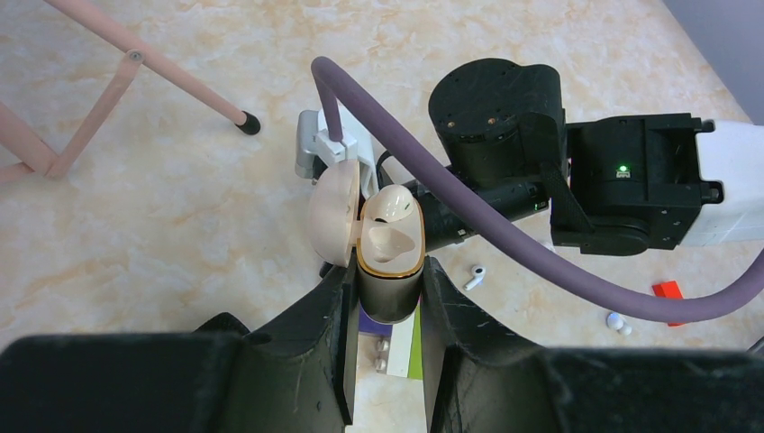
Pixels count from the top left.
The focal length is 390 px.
how wide would u say the white stemmed earbud at x=391, y=205 is
Use centimeters. Reply in plain English. -> Measured across, the white stemmed earbud at x=391, y=205 comes to 1.8 centimeters.
